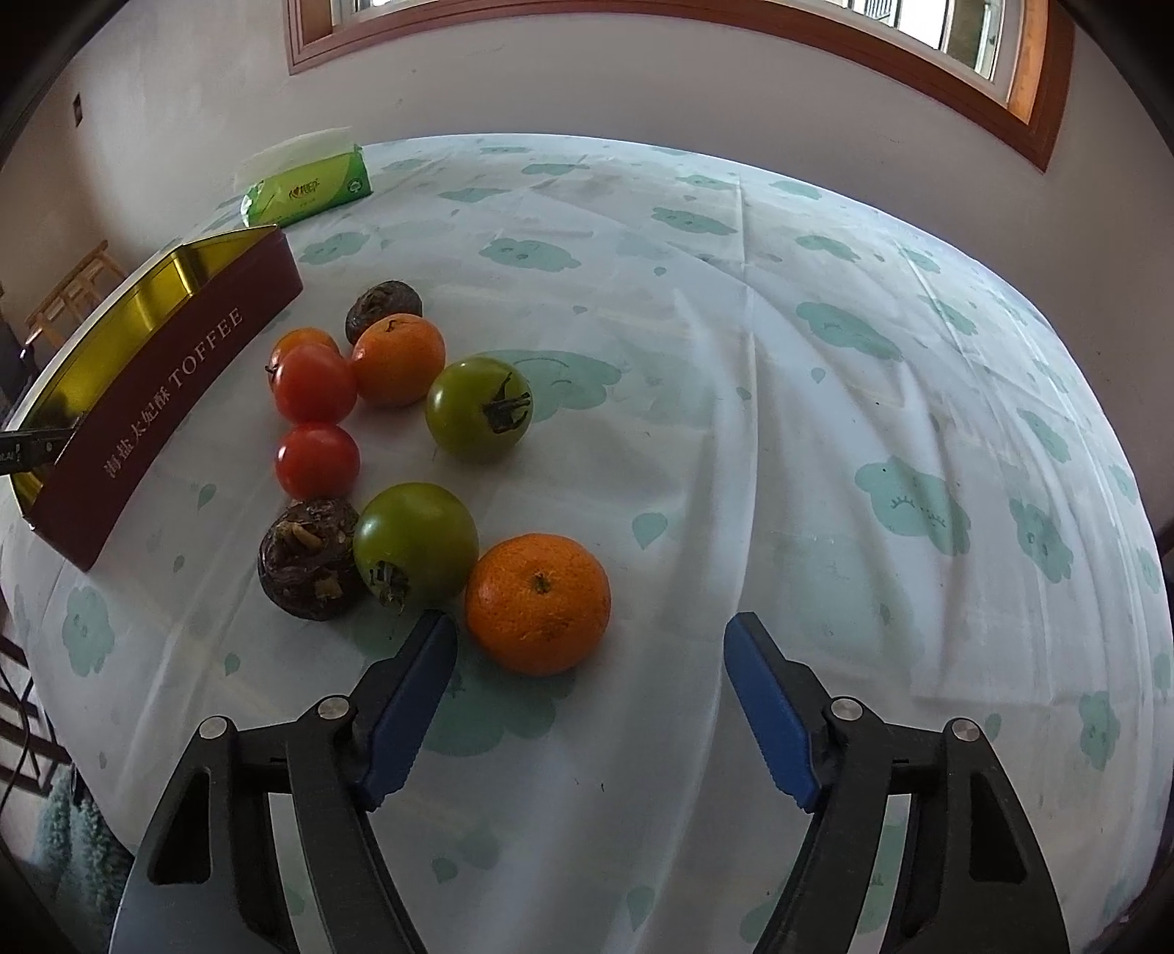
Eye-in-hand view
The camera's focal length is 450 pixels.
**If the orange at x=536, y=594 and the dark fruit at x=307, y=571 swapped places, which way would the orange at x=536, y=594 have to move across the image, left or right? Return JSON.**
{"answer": "left"}

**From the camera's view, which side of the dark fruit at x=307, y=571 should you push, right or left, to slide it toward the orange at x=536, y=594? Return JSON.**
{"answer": "left"}

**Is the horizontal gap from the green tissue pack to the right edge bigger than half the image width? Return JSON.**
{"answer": "yes"}

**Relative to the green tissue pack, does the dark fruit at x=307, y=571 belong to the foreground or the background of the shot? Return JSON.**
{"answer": "the foreground"}

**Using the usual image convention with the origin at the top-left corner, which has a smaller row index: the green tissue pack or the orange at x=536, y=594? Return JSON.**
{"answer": "the green tissue pack"}

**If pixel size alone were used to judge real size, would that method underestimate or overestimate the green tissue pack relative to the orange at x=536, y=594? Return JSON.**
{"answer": "underestimate"}

